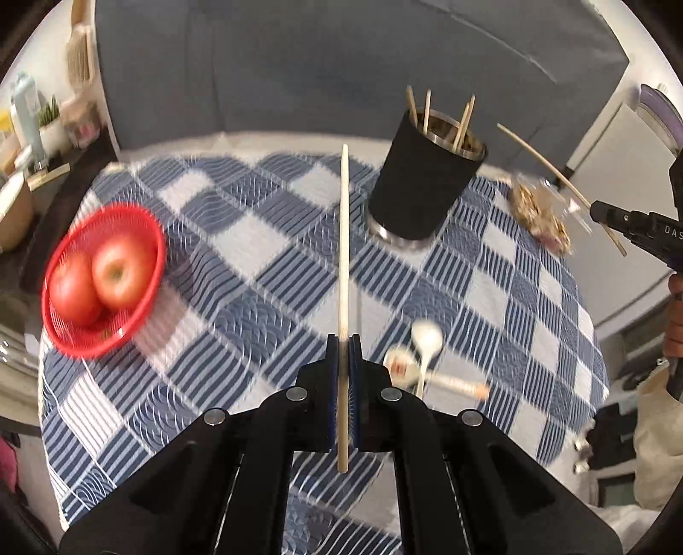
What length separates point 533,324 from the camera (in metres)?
0.343

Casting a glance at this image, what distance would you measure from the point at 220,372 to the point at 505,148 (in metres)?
0.731

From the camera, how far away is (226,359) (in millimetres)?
232

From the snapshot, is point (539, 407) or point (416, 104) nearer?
point (539, 407)

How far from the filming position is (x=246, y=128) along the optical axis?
40.5cm

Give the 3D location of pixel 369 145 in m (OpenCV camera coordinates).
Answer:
(0.059, -0.267, 0.481)

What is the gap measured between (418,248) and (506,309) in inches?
6.68

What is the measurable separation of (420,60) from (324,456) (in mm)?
573

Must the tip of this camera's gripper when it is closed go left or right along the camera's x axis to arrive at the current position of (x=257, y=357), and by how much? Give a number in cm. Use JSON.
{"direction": "left", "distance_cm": 8.1}

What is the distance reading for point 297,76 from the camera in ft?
1.096

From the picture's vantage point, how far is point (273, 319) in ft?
0.870

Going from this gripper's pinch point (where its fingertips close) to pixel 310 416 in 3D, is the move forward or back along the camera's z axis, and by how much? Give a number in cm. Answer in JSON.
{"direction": "back", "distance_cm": 5.7}

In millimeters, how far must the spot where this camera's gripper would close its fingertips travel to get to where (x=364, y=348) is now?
148

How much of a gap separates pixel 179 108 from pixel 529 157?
2.723 ft

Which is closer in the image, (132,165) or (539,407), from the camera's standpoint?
(539,407)

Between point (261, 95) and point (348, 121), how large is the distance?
6.60 inches

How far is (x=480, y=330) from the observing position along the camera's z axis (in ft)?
1.032

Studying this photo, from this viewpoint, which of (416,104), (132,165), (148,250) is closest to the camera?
(148,250)

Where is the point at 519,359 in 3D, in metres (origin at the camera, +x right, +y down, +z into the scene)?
(0.259, 0.118, 0.304)

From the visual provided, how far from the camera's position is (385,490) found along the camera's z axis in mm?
195

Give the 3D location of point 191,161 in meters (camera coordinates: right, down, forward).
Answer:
(-0.247, -0.193, 0.354)

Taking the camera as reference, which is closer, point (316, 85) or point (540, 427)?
point (540, 427)

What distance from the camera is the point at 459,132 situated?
10.69 inches

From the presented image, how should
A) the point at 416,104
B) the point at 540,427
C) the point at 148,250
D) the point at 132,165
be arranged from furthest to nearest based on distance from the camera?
1. the point at 416,104
2. the point at 132,165
3. the point at 540,427
4. the point at 148,250

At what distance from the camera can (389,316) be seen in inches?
11.68

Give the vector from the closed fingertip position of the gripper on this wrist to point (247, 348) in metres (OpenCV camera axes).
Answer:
(-0.092, 0.034, 0.113)

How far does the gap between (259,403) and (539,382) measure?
15.27 inches
